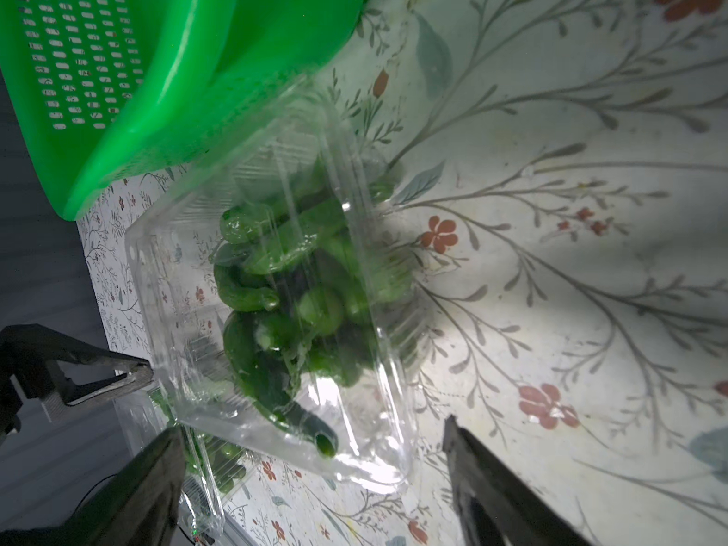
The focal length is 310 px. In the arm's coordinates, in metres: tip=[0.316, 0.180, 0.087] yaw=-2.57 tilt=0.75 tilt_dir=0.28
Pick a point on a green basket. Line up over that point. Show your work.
Green basket: pixel (131, 75)
Where the gripper would land: (430, 345)
Error right in the picture ≈ -0.243 m
Error up in the picture ≈ 0.145 m
Picture right, in the arm's axes = (cos(yaw), sin(yaw)) = (cos(-2.57), sin(-2.57)) = (-0.841, -0.541)
Picture up, in the arm's axes = (-sin(yaw), cos(yaw)) = (0.541, -0.841)
Move = error right × picture right + error up × picture up = -0.243 × (-0.841, -0.541) + 0.145 × (0.541, -0.841) = (0.283, 0.010) m
Goal = tip + move = (0.316, 0.180) + (0.283, 0.010) = (0.599, 0.190) m
Length of the move = √(0.283² + 0.010²) = 0.283 m
Lined up before the move (within 0.02 m)? 0.283 ≥ 0.02, so no
